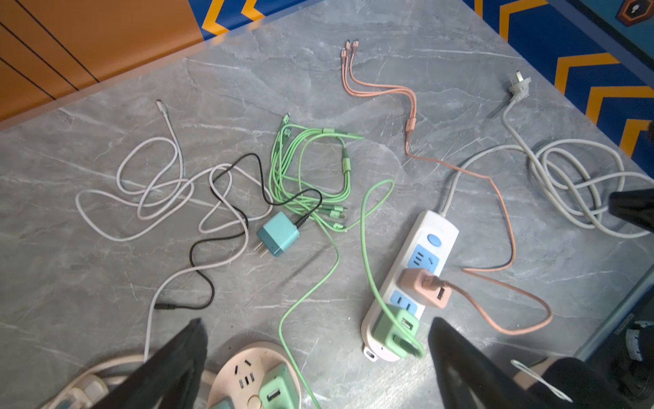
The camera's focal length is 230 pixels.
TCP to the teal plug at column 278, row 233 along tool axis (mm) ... 193
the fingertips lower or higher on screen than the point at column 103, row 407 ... higher
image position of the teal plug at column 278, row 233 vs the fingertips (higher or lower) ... higher
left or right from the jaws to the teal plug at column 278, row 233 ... left
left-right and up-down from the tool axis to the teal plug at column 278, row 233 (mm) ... 51 left; 86 down
